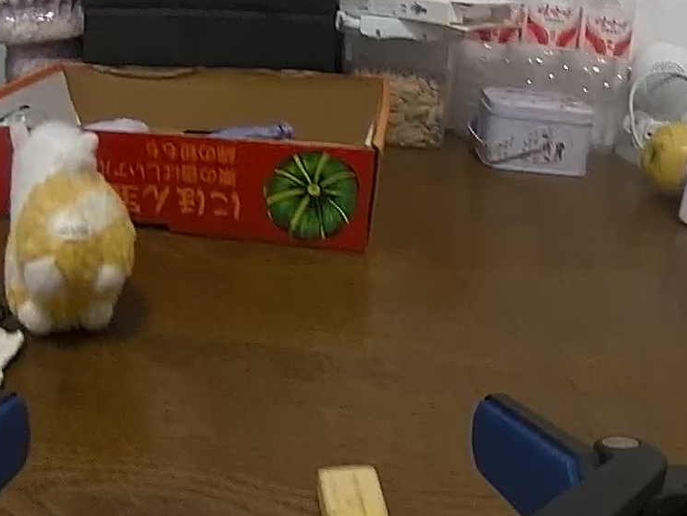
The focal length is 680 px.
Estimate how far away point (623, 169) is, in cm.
60.9
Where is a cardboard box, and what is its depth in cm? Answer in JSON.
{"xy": [304, 191], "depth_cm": 42.2}
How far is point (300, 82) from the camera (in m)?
0.618
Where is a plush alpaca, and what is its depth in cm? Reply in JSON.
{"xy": [70, 244], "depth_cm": 27.8}
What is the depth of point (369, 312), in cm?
37.1
